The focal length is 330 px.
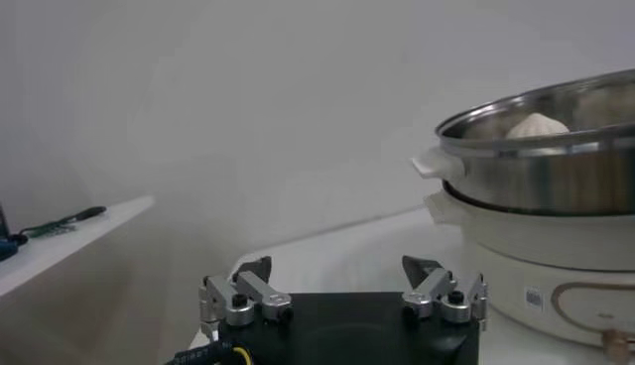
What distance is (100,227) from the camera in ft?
1.791

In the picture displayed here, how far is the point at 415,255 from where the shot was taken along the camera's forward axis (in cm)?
56.2

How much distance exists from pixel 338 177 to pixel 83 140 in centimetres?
59.2

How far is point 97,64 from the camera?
2.288ft

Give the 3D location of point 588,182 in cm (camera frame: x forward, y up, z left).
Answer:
(25.8, 0.4, -21.6)

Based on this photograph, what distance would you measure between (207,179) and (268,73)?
0.903ft

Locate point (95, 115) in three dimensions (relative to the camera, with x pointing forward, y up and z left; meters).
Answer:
(0.729, 0.162, 0.498)

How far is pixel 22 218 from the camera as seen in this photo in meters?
0.810

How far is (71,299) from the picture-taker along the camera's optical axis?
875 millimetres

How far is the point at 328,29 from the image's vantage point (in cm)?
65.7

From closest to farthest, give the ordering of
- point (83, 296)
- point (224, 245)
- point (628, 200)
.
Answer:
point (628, 200) < point (224, 245) < point (83, 296)

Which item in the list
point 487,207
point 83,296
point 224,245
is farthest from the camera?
point 83,296

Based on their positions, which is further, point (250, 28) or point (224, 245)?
point (224, 245)

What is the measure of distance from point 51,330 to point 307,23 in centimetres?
106.0

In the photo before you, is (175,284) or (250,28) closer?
(250,28)

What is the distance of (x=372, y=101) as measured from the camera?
691mm

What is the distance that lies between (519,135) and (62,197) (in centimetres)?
96.5

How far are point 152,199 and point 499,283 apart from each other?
0.631m

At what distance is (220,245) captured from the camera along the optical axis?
31.70 inches

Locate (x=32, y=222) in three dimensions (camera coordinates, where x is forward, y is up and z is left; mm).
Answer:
(812, -87, 715)

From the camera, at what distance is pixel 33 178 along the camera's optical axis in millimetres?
777

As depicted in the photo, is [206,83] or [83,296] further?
[83,296]

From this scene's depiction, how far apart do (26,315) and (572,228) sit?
4.061ft
